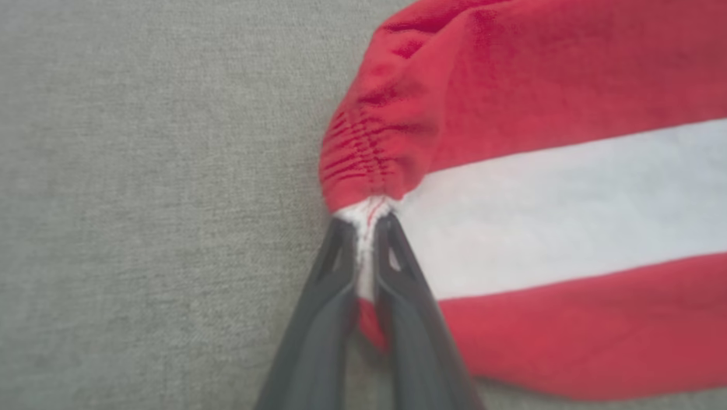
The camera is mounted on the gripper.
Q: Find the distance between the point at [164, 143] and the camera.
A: 4.8 inches.
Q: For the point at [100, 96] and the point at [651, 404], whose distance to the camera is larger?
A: The point at [100, 96].
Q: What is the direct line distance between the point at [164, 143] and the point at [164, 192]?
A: 0.8 inches.
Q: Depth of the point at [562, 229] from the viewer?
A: 4.2 inches.
